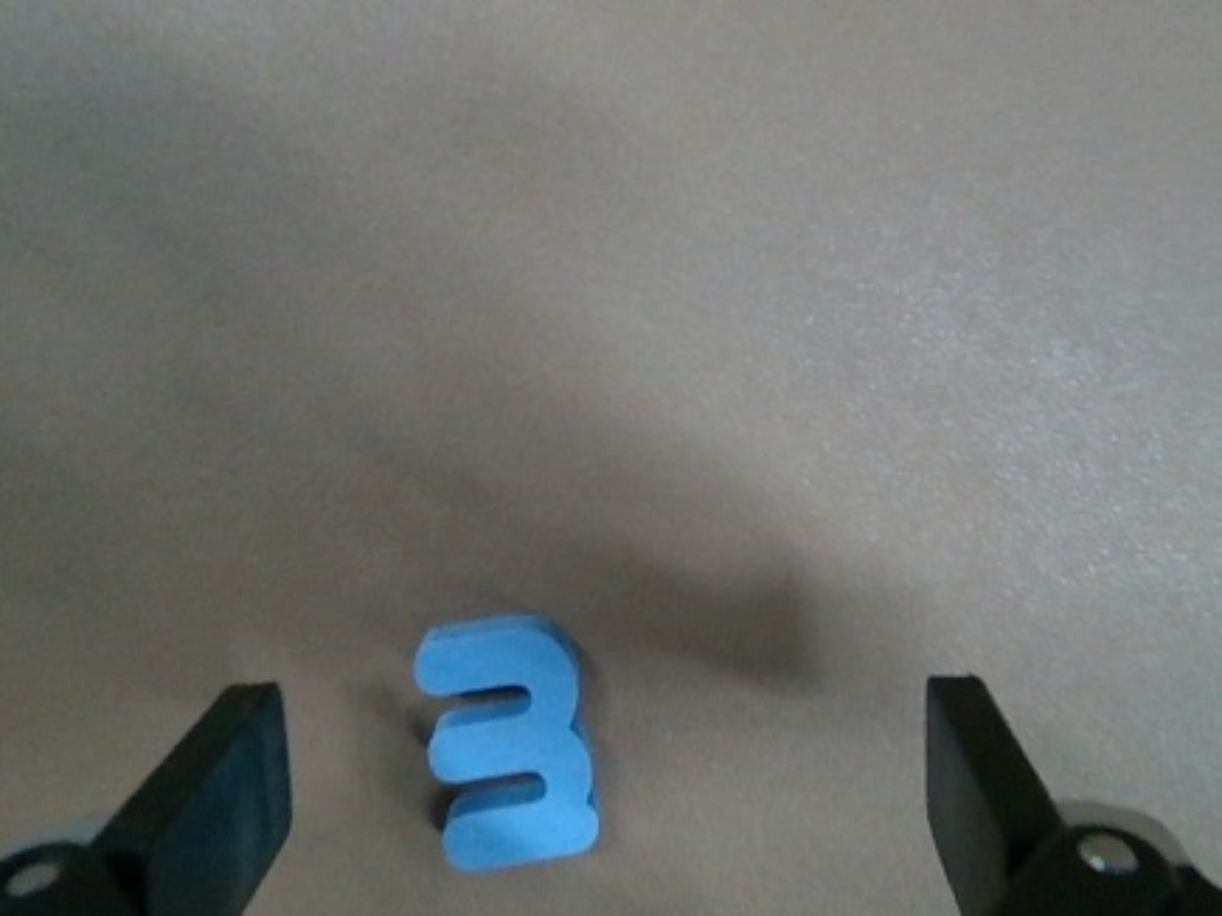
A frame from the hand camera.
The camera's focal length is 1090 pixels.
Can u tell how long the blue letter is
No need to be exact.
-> 4 cm.
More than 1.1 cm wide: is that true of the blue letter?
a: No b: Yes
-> b
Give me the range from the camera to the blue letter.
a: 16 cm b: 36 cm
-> a
